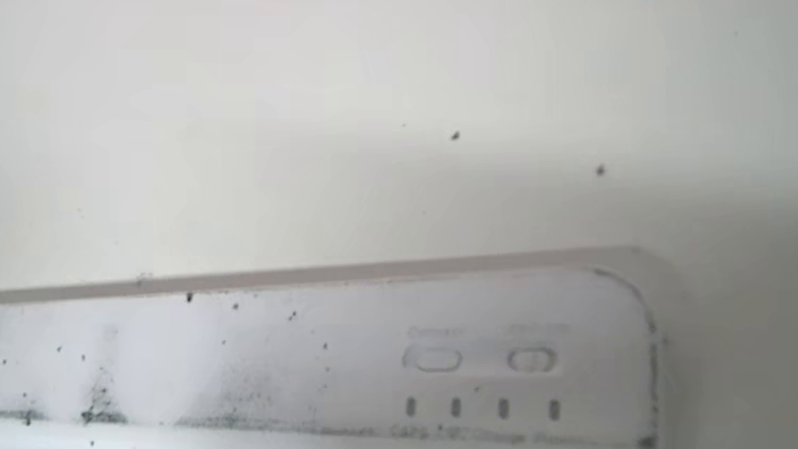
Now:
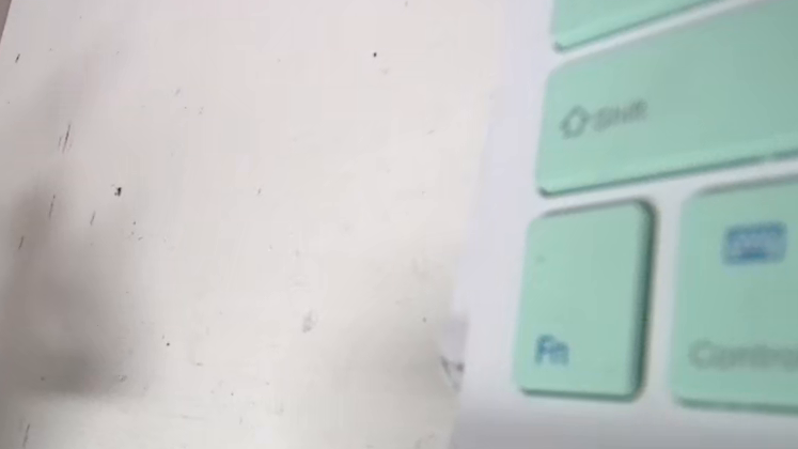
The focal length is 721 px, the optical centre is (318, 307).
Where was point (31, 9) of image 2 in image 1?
out of view
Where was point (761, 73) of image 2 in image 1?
out of view
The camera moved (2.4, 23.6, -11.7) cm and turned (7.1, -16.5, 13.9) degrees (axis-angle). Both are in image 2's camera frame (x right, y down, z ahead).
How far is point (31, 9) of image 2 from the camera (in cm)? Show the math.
Same point in image 1: out of view, so can't triangulate
Estimated depth ≈ 52.8 cm
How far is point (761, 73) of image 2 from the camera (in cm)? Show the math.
Same point in image 1: out of view, so can't triangulate
Estimated depth ≈ 6.7 cm
